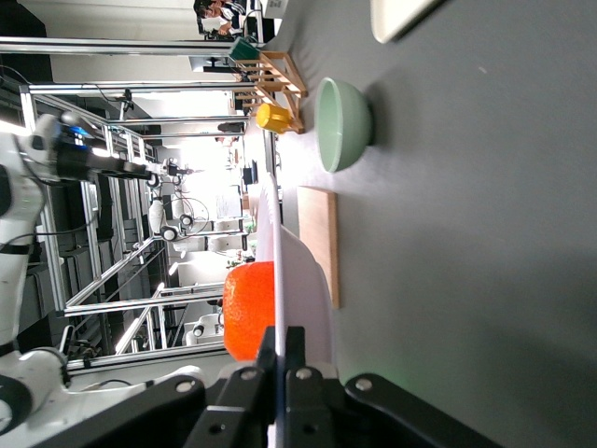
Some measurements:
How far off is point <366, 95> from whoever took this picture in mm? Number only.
511

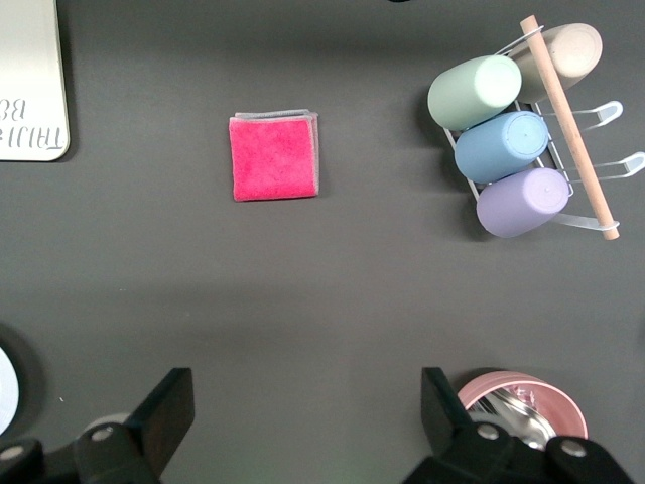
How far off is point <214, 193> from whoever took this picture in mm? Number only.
576

